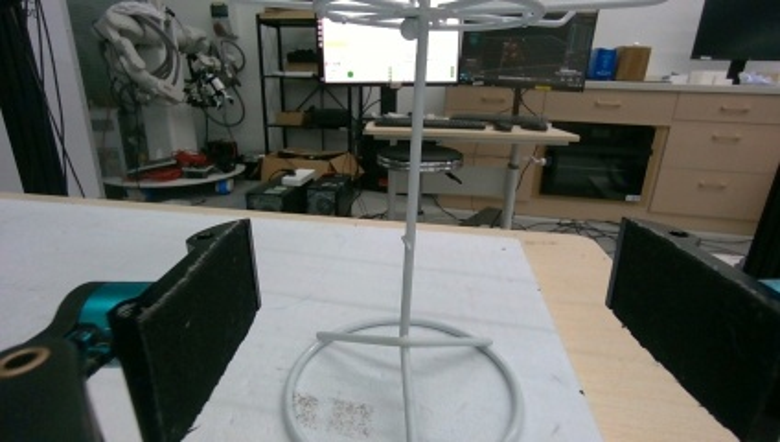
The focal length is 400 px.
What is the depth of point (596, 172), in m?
2.505
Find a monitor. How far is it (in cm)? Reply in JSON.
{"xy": [534, 58], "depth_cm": 171.7}
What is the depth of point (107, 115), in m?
2.588
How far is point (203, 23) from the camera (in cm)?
327.8
